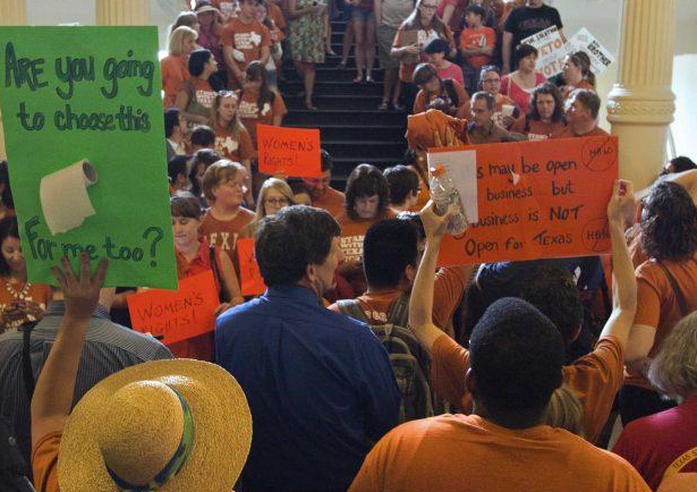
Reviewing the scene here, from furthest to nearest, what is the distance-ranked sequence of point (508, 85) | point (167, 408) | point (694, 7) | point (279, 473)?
point (694, 7), point (508, 85), point (279, 473), point (167, 408)

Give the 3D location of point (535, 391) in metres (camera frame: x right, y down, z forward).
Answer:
(0.39, 0.31, 2.03)

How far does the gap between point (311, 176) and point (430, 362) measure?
343 cm

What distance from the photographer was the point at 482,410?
211cm

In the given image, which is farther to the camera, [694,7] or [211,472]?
[694,7]

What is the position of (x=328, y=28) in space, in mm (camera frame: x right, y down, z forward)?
(-274, -2735, 12454)

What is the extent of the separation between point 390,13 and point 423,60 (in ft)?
5.15

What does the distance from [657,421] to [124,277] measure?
1.53 meters

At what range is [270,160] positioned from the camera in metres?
6.45

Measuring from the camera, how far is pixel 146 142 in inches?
97.3

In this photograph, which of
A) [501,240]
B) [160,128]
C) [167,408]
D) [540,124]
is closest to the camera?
[167,408]

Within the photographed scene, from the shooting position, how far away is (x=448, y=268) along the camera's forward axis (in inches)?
172

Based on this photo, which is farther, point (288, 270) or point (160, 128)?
point (288, 270)

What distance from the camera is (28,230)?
8.18 feet

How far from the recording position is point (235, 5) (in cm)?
1115

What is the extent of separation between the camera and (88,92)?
2.47m

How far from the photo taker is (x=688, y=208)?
4.04m

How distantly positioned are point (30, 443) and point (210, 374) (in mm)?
908

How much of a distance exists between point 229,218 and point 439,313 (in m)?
1.56

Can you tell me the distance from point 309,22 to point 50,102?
9.84 meters

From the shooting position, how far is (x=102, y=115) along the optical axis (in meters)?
2.47

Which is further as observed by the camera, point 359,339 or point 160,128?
point 359,339

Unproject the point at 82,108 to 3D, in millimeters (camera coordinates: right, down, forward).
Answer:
(-690, -356, 2480)
